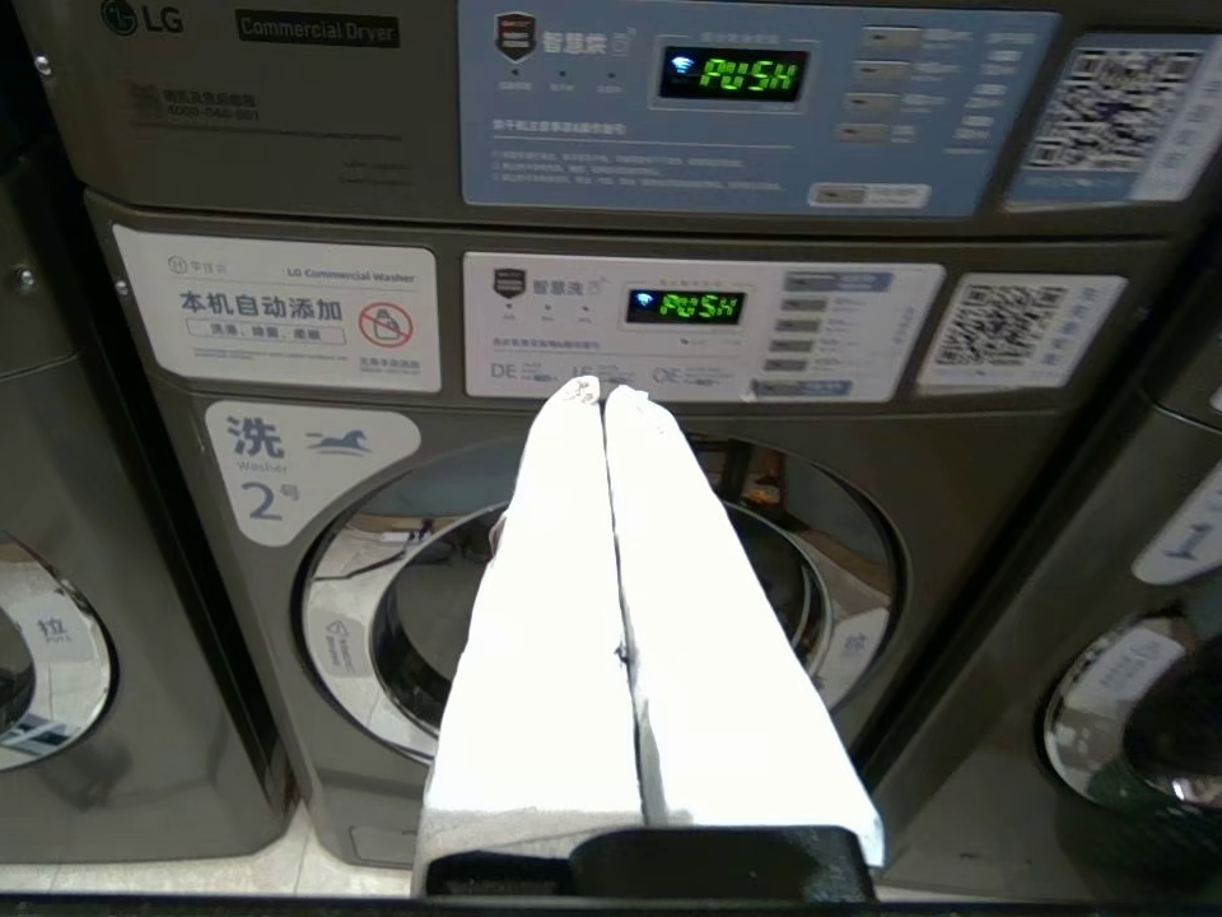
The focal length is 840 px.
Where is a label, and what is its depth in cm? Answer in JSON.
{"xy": [284, 313], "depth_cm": 51.3}
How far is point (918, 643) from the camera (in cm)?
81.3
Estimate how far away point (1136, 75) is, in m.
0.42
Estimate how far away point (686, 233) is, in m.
0.47
